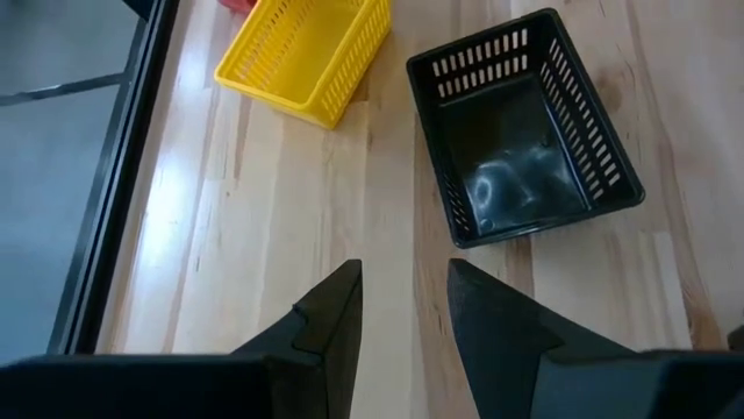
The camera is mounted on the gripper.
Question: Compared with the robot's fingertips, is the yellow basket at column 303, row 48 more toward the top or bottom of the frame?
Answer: top

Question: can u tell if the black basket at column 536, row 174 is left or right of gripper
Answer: right

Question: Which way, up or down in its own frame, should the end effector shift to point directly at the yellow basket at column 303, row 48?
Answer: up

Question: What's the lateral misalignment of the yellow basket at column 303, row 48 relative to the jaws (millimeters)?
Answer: 88 millimeters to the left

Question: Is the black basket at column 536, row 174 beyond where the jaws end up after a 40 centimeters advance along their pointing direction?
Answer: no

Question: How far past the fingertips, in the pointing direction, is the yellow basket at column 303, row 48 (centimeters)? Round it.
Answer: about 34 centimeters

